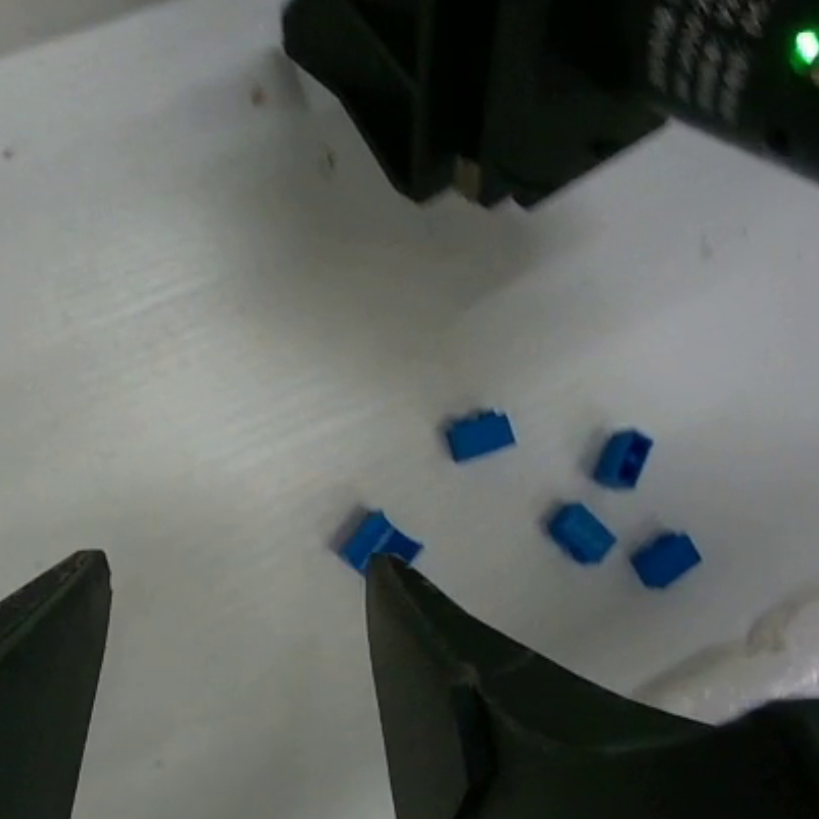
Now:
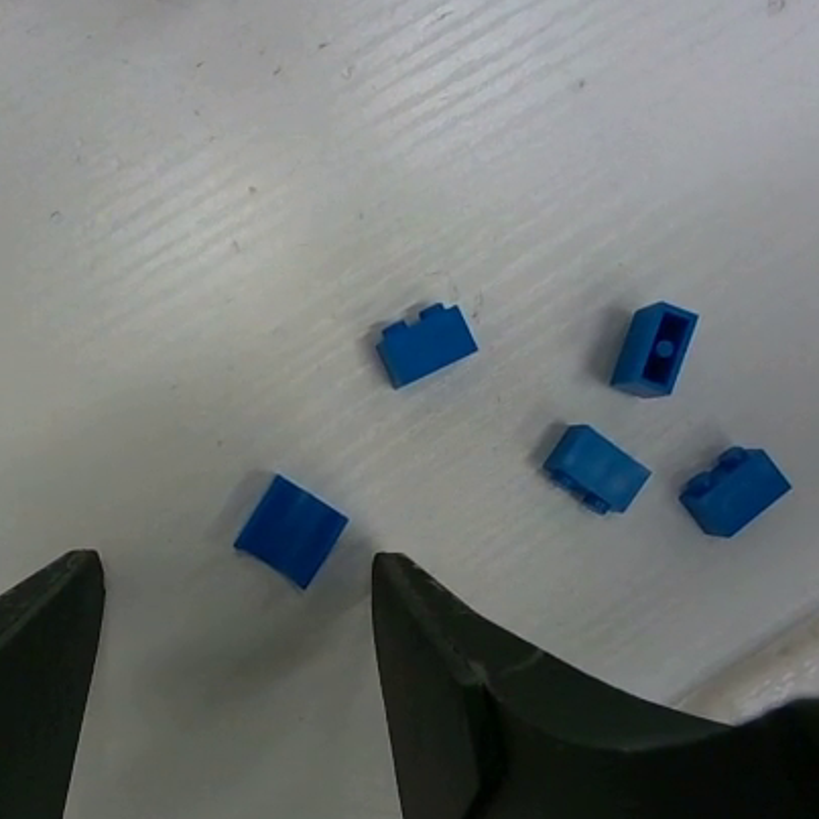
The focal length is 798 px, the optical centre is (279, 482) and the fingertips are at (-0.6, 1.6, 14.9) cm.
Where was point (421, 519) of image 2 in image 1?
[462, 554]
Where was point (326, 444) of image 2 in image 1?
[405, 493]
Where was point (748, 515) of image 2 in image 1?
[673, 575]
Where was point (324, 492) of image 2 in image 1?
[400, 526]
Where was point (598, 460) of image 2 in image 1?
[584, 527]
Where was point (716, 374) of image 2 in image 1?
[662, 484]
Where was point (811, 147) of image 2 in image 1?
[728, 344]
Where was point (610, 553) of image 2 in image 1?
[584, 591]
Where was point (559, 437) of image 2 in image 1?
[559, 510]
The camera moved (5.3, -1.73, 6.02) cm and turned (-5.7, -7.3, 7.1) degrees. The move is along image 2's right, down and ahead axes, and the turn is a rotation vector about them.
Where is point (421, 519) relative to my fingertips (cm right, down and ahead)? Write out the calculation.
In image 1: (462, 554)
Lens distortion: small
With the camera's turn undone = (462, 554) rotated by (5.7, 7.3, -7.1) degrees = (575, 445)
Parallax in x = 575 − 421 = 154 px
Pixels from centre = 575 − 279 = 296 px
Depth = (focal length × move right − pixels from centre × move ahead) / parallax = (798 × 5.3 − 296 × 6.02) / 154 = (4229.4 − 1781.92) / 154 = 2447.48 / 154 = 15.9 cm
Right of the camera = (x − centre x) × depth / focal length = (421 − 279) × 15.9 / 798 = 2.8 cm
Down from the camera = (y − centre y) × depth / focal length = (519 − 482) × 15.9 / 798 = 0.7 cm
Offset = (right, down, depth) − fingertips = (2.8, 0.7, 15.9) − (-0.6, 1.6, 14.9) = (3.4, -0.9, 1.0) cm
If I closed now, would that point be between the fingertips? maybe
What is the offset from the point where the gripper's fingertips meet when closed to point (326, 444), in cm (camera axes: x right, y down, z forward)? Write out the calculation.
In image 1: (405, 493)
Lens distortion: small
With the camera's turn undone = (405, 493) rotated by (5.7, 7.3, -7.1) degrees = (508, 390)
Parallax in x = 508 − 326 = 182 px
Pixels from centre = 508 − 279 = 229 px
Depth = (focal length × move right − pixels from centre × move ahead) / parallax = (798 × 5.3 − 229 × 6.02) / 182 = (4229.4 − 1378.58) / 182 = 2850.82 / 182 = 15.7 cm
Right of the camera = (x − centre x) × depth / focal length = (326 − 279) × 15.7 / 798 = 0.9 cm
Down from the camera = (y − centre y) × depth / focal length = (444 − 482) × 15.7 / 798 = -0.7 cm
Offset = (right, down, depth) − fingertips = (0.9, -0.7, 15.7) − (-0.6, 1.6, 14.9) = (1.5, -2.3, 0.8) cm
If I closed now, would that point be between the fingertips? no
